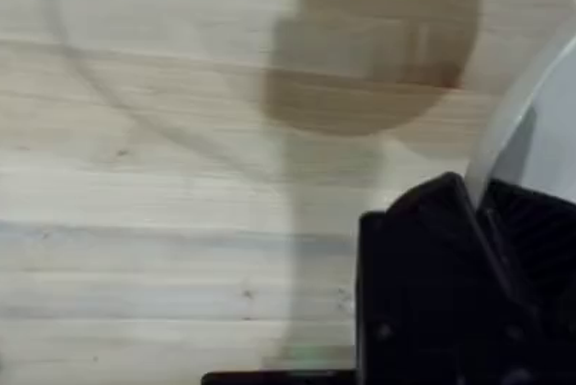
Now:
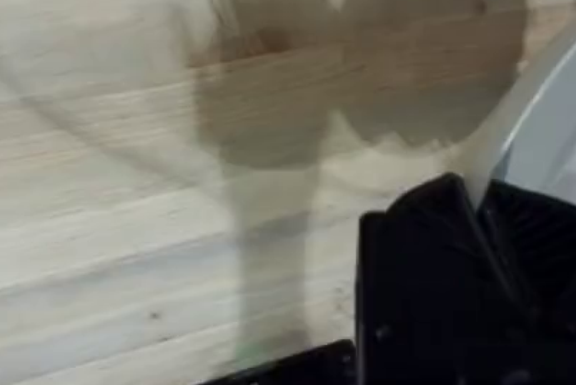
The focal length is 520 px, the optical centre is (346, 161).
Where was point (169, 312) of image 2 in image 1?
[259, 294]
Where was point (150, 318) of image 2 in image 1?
[243, 295]
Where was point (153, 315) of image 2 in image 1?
[246, 293]
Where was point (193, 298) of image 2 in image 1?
[286, 288]
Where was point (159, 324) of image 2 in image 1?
[248, 302]
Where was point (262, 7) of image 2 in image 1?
[447, 45]
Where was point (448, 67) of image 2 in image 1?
out of view
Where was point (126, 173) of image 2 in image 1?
[277, 156]
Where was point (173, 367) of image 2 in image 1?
[243, 347]
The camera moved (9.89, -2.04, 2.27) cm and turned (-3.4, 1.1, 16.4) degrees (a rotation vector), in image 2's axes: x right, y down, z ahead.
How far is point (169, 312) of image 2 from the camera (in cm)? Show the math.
In image 1: (259, 294)
Lens distortion: small
With the camera's turn undone = (259, 294) rotated by (3.4, -1.1, -16.4) degrees = (286, 283)
Shift in x = 286 - 169 = 117 px
Pixels from centre = 286 - 346 = -60 px
Depth = (focal length * move right - pixels from centre * move ahead) / shift = (520 * 9.89 - (-60) * 2.27) / 117 = (5142.8 - (-136.2)) / 117 = 5279 / 117 = 45.1 cm
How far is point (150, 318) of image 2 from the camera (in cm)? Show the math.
In image 1: (243, 295)
Lens distortion: small
With the camera's turn undone = (243, 295) rotated by (3.4, -1.1, -16.4) degrees = (272, 288)
Shift in x = 272 - 150 = 122 px
Pixels from centre = 272 - 346 = -74 px
Depth = (focal length * move right - pixels from centre * move ahead) / shift = (520 * 9.89 - (-74) * 2.27) / 122 = (5142.8 - (-167.98)) / 122 = 5310.78 / 122 = 43.5 cm
